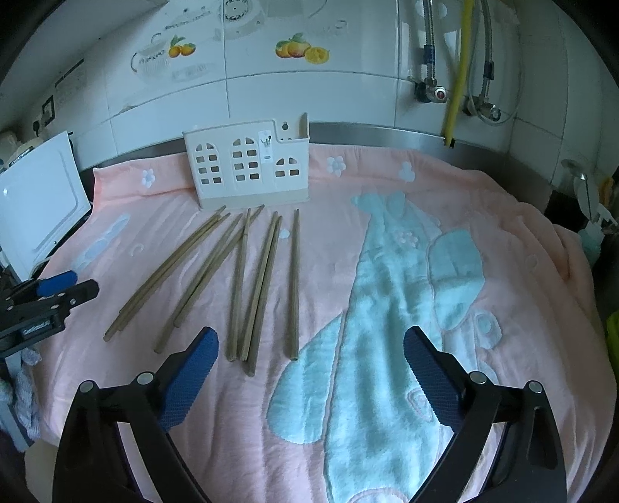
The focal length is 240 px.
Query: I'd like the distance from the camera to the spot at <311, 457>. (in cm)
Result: ~12 cm
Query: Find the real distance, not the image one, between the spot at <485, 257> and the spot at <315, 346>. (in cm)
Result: ~27 cm
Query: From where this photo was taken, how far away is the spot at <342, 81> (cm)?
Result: ~35 cm
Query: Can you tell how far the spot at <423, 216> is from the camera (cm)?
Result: ~36 cm
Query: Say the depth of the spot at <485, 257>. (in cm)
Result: ~27 cm
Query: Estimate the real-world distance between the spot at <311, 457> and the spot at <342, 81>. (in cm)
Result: ~53 cm
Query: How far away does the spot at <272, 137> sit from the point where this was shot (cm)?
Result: ~30 cm
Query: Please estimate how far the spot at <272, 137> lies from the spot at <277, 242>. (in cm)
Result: ~15 cm
